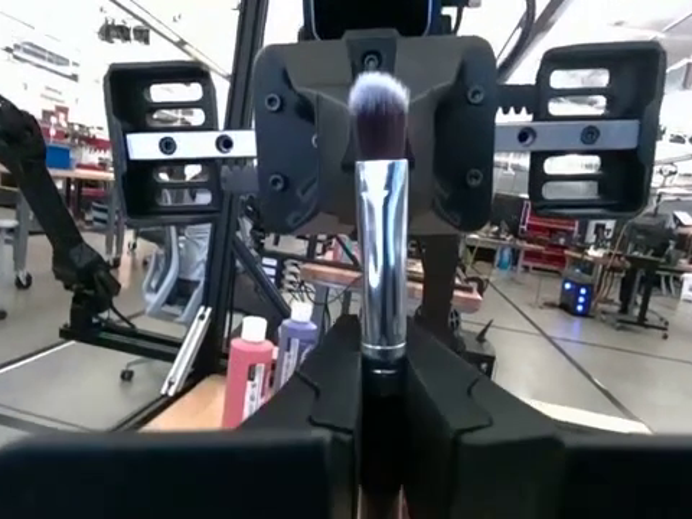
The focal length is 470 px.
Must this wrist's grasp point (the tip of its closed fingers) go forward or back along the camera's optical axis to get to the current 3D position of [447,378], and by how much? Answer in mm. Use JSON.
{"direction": "back", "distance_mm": 35}

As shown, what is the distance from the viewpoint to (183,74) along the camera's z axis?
163 mm

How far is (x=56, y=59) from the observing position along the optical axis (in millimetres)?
4509

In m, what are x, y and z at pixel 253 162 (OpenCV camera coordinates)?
(-0.034, -0.036, 0.171)

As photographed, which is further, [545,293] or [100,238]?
[545,293]

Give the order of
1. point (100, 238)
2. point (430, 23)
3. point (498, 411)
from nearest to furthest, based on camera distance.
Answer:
1. point (498, 411)
2. point (430, 23)
3. point (100, 238)

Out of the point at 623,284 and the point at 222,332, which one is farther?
the point at 623,284

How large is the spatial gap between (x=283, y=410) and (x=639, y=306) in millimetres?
6541

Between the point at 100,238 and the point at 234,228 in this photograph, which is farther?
the point at 100,238

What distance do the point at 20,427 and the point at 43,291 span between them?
2.224m

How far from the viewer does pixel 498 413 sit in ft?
0.209

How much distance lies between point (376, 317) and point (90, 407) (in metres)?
2.514

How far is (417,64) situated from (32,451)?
13.5cm

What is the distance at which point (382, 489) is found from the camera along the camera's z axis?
8.6cm

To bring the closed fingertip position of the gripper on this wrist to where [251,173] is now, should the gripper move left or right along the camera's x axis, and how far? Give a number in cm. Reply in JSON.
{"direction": "left", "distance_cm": 4.2}

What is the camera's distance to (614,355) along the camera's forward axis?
429.1 cm

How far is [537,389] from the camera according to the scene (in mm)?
3159

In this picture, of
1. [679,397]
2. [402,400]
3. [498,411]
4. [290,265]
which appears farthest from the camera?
[679,397]

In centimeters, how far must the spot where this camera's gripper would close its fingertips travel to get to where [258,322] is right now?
44.5

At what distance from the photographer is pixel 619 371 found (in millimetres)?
3861

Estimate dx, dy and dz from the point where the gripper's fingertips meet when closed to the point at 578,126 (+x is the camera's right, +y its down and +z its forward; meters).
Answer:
(0.068, -0.061, 0.044)

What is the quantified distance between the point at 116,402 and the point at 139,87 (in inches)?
97.42

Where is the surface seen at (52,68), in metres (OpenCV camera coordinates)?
(-2.912, -1.896, 4.507)

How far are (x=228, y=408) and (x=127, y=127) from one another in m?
0.441

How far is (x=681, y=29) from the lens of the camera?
391.7 cm

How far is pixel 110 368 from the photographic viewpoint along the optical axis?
263.9 centimetres

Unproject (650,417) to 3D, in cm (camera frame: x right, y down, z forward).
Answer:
(192.1, 99.5, 299.1)
